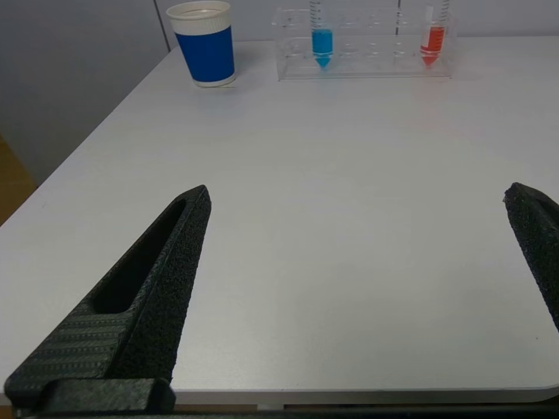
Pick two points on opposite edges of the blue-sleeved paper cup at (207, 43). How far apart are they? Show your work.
Real size ≈ 6.3 cm
Endpoints: (180, 45), (231, 42)
Size in pixels = sqrt((231 - 180)^2 + (45 - 42)^2) = 51 px
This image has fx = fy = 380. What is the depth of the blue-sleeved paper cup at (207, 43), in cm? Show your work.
Distance from the camera = focal length * real size / size in pixels = 380 * 6.3 / 51 = 46.9 cm
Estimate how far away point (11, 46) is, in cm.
73.3
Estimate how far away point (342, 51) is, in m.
0.519
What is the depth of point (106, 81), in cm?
77.8
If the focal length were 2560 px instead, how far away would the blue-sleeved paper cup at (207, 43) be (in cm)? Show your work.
Distance from the camera = focal length * real size / size in pixels = 2560 * 6.3 / 51 = 316.2 cm
